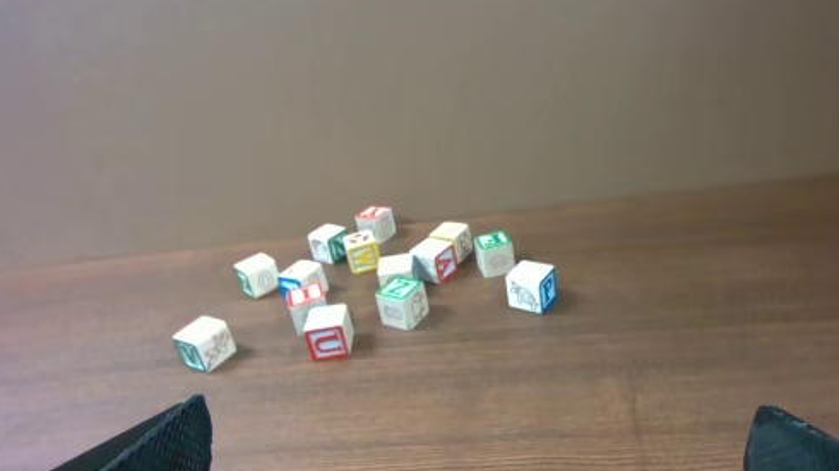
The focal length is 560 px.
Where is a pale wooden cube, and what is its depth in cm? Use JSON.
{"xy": [204, 341], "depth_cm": 43.2}
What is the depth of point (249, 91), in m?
0.595
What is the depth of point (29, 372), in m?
0.470
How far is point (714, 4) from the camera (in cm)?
54.2
